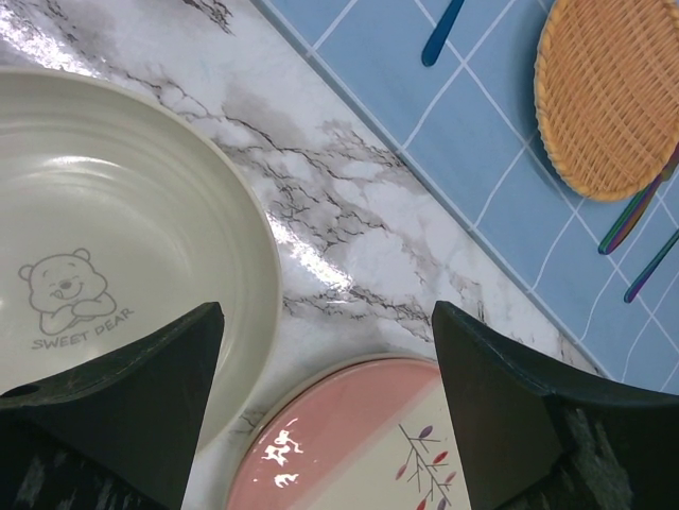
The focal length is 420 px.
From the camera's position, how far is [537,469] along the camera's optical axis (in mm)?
69

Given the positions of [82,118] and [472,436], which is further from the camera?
[82,118]

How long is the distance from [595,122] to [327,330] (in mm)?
276

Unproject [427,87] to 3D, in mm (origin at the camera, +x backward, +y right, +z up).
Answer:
(-281, 57, 115)

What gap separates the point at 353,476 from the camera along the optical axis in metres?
0.286

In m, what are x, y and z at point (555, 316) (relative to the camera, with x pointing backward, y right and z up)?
(-0.357, 0.184, -0.051)

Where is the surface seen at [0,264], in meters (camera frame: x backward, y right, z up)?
(-0.188, -0.156, -0.003)

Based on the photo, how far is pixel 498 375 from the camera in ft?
0.283

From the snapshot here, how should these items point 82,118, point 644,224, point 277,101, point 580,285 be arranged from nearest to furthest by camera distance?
point 82,118, point 277,101, point 580,285, point 644,224

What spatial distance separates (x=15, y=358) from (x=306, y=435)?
16.3cm

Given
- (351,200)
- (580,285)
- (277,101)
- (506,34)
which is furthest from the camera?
(580,285)

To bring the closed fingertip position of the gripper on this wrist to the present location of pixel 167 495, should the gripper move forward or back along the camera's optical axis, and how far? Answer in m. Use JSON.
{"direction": "back", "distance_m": 0.046}

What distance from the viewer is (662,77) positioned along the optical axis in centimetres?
35.1

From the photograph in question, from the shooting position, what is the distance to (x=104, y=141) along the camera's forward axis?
0.655 ft

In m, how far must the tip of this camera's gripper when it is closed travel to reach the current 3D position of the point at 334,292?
0.131

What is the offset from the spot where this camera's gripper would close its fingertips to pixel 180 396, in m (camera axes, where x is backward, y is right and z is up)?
(0.038, -0.037, -0.018)

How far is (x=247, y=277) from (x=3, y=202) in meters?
0.115

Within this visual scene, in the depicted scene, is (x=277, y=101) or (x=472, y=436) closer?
(x=472, y=436)

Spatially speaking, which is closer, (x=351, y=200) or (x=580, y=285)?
(x=351, y=200)

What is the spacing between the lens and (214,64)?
0.757 feet

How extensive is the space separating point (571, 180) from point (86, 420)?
0.338 metres

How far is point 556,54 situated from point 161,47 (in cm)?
26.8

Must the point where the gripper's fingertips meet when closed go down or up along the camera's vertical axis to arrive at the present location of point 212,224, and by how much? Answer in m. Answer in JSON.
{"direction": "up", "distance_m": 0.037}

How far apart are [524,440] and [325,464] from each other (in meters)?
0.232

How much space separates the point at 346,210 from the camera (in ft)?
0.901

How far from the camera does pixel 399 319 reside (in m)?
0.303

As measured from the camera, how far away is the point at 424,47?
0.276 metres
